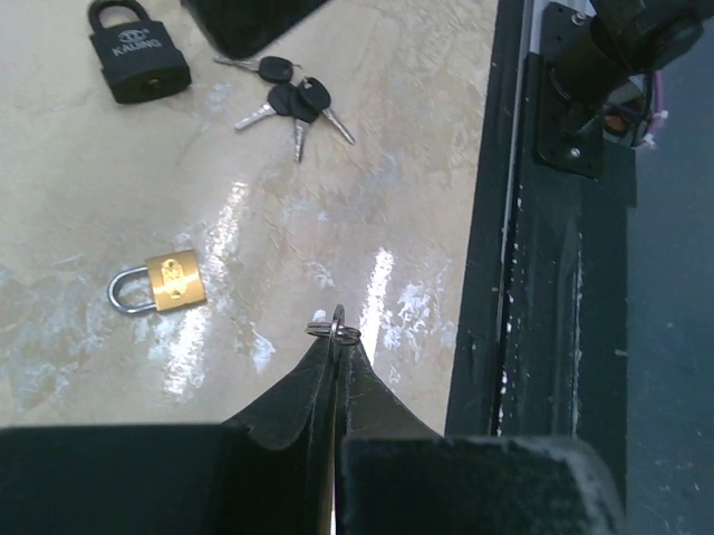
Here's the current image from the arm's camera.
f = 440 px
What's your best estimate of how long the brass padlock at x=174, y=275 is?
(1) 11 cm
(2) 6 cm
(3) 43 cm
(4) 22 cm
(2)
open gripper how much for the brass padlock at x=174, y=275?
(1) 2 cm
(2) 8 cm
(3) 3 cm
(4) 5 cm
(3)
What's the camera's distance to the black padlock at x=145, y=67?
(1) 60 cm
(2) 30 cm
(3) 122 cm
(2)
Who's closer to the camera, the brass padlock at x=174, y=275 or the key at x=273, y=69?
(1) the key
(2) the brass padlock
(2)
